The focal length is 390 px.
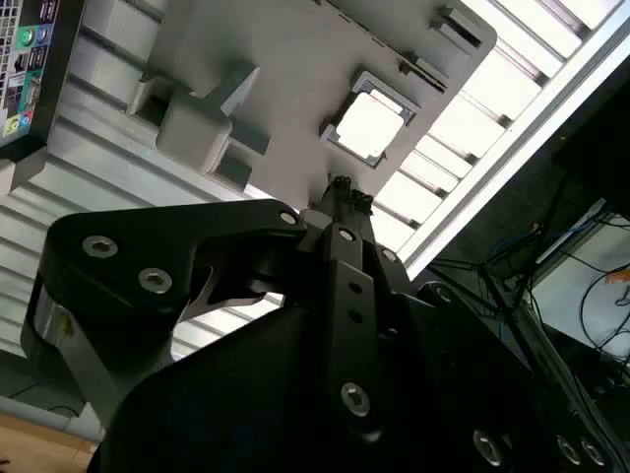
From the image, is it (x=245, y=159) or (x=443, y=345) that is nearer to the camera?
(x=443, y=345)

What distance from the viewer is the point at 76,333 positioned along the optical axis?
0.069 metres

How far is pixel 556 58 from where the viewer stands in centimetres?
29.9

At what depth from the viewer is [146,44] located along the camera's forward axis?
29.8 cm

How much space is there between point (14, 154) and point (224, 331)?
10.72 inches

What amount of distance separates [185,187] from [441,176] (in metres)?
0.236

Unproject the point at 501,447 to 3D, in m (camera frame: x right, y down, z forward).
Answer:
(0.033, 0.037, 0.068)

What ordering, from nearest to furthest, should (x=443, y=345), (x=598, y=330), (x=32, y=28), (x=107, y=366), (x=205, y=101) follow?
1. (x=107, y=366)
2. (x=443, y=345)
3. (x=205, y=101)
4. (x=32, y=28)
5. (x=598, y=330)

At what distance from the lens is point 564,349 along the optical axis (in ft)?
5.157

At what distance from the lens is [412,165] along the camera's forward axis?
34.8 cm

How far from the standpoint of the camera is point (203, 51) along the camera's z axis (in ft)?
0.969

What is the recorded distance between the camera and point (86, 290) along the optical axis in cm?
6.8

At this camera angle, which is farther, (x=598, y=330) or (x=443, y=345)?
(x=598, y=330)

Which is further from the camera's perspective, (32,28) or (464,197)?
(464,197)

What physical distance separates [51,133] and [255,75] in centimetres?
18.4

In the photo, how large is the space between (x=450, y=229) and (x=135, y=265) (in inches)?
13.82

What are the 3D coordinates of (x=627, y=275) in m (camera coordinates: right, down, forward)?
(1.034, 0.134, 1.270)

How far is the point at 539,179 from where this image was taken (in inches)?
49.82

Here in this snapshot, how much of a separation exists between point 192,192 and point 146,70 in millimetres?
111

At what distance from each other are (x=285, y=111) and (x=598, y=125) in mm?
1204

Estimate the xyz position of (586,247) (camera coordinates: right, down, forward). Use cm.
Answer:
(86.1, 4.1, 122.0)

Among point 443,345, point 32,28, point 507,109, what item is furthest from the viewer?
point 507,109

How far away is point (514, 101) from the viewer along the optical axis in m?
0.316
